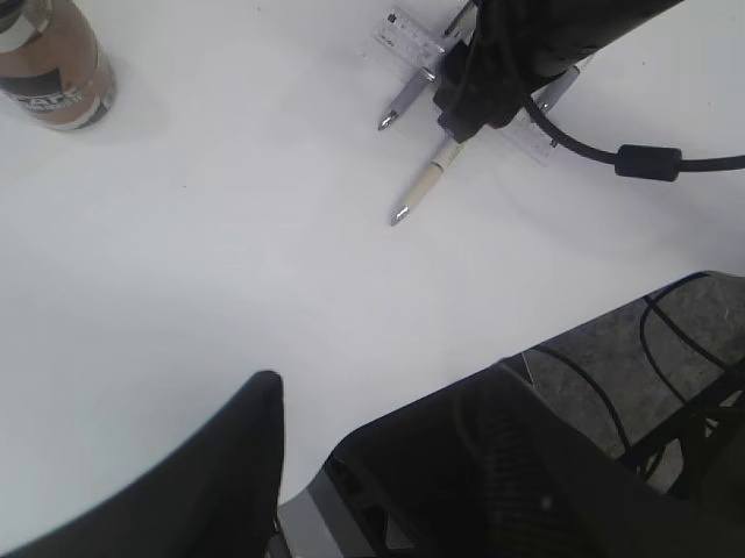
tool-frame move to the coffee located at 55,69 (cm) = 16.0 left, 5.9 up, 19.6 forward
